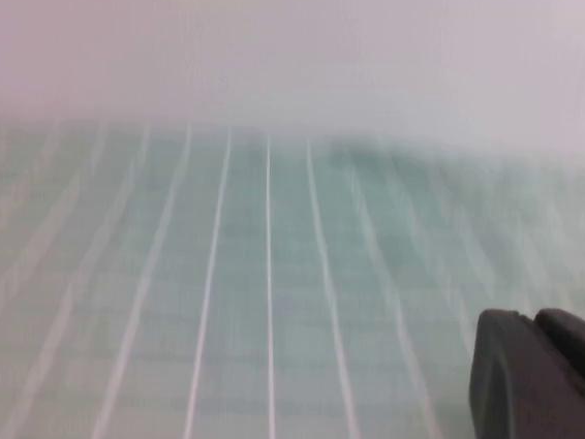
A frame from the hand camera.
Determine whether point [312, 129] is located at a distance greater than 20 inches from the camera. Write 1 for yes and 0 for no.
1
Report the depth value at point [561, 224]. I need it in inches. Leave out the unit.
26.8
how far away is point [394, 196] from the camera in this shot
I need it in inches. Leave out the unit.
28.7
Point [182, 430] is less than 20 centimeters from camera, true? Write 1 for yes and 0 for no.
0
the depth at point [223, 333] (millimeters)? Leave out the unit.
468
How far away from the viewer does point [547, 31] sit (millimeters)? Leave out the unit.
736
